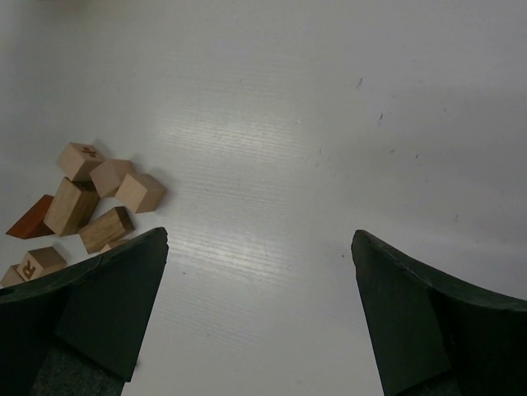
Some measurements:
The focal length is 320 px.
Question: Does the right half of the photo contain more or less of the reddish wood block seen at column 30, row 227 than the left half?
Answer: Less

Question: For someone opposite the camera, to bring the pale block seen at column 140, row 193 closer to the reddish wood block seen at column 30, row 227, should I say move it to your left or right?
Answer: Right

